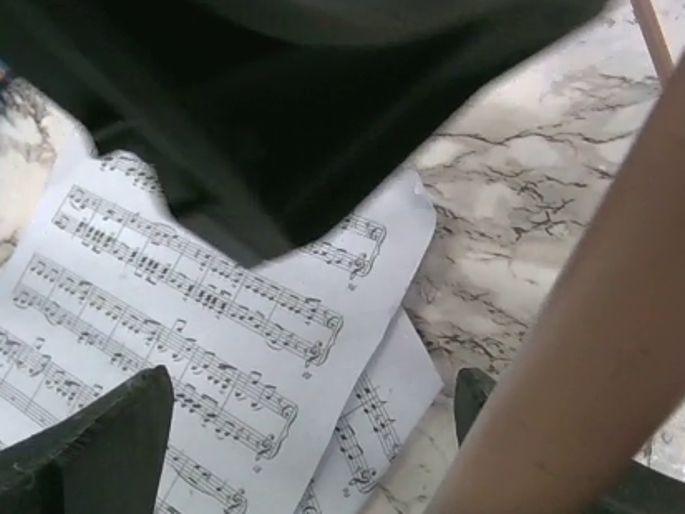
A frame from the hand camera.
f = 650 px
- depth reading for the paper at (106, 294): 31.6 cm
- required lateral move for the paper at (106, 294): left
